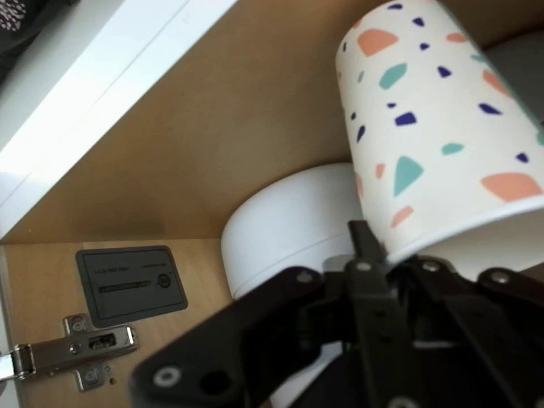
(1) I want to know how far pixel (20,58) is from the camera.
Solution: 99.5 centimeters
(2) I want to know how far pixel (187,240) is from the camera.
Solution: 39.5 centimeters
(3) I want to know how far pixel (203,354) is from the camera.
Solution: 9.1 centimeters
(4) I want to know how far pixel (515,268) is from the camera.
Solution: 18.7 centimeters
